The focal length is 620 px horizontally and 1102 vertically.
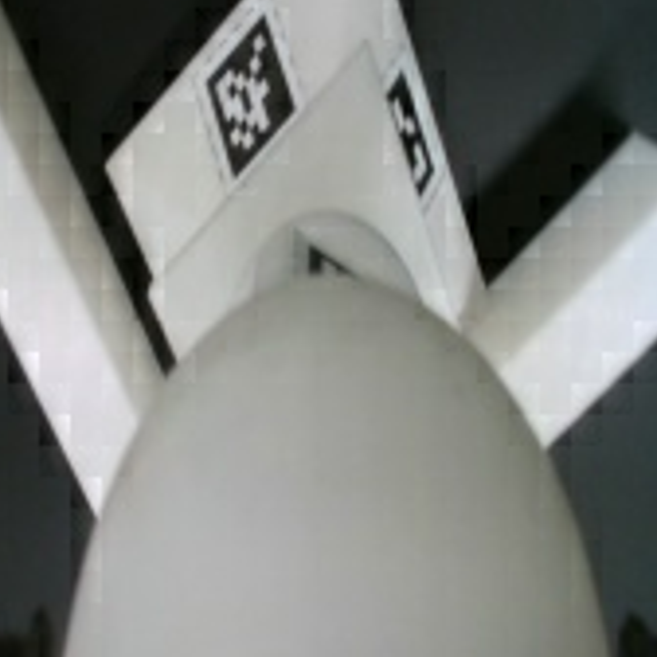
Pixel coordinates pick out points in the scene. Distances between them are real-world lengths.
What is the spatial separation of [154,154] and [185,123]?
0.035 feet

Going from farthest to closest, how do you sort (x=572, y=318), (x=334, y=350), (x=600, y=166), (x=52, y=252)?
1. (x=600, y=166)
2. (x=572, y=318)
3. (x=52, y=252)
4. (x=334, y=350)

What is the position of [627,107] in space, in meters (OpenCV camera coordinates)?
(0.094, -0.039, 0.200)

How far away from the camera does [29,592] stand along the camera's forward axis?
20.9 centimetres

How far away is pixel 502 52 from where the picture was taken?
0.632ft

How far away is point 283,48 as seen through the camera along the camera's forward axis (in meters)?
0.168

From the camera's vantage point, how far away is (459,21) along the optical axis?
189 mm

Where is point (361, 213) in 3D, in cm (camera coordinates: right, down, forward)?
(0.7, -1.4, 13.1)

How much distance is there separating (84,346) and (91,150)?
0.038 metres

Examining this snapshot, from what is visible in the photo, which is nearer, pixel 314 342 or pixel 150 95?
pixel 314 342

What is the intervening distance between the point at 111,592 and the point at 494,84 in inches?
6.42

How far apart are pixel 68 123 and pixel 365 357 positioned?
14.8 centimetres

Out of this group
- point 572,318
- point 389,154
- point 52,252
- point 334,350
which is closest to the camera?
point 334,350

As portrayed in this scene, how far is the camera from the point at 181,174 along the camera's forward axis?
6.80 inches

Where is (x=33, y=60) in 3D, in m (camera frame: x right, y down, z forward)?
(-0.086, -0.044, 0.176)

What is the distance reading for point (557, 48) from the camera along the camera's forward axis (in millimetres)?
194

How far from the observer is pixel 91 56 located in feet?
0.585

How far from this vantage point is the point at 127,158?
176mm

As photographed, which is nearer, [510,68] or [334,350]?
[334,350]

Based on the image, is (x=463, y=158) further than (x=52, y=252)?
Yes

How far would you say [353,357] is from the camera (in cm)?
6.2

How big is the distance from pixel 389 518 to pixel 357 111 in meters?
0.079
